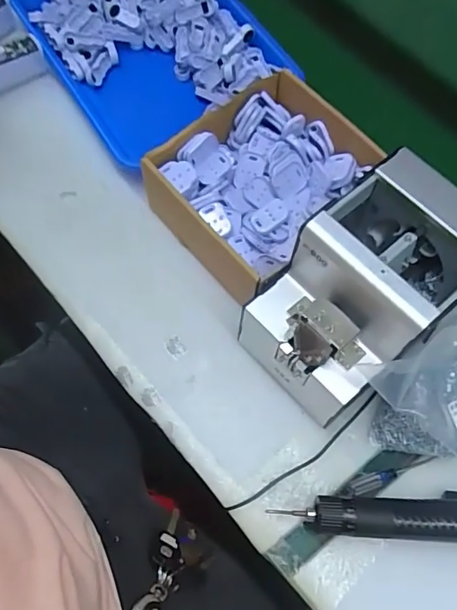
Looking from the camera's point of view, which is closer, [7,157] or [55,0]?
[7,157]

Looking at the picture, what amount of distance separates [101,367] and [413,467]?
0.382 metres

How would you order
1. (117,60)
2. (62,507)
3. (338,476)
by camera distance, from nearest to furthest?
(62,507) < (338,476) < (117,60)

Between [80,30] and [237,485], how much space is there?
0.582 m

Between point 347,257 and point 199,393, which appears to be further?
point 199,393

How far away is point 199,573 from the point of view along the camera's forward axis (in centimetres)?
47.7

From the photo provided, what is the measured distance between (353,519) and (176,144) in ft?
1.333

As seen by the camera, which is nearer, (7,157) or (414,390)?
(414,390)

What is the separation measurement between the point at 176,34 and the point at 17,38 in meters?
0.194

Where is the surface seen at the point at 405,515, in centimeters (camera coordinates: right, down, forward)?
(15.4, 18.3, 40.3)

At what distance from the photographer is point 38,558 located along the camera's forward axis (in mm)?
315

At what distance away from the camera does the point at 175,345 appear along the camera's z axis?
49.5cm

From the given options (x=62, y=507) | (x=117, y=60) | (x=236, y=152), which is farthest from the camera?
(x=117, y=60)

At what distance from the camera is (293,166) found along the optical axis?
22.18 inches

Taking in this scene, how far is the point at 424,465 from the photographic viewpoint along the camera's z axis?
1.482 feet

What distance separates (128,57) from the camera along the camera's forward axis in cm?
66.8

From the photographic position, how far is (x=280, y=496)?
0.428 metres

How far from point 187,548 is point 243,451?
14.6 cm

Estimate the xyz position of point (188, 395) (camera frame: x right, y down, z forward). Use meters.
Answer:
(-0.040, 0.092, 0.469)

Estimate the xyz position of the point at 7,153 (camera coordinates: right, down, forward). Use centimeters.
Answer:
(-27.3, -18.0, 62.2)

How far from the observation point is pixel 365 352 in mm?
420

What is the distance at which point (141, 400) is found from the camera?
0.464 meters

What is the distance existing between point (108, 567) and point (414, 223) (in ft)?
1.330
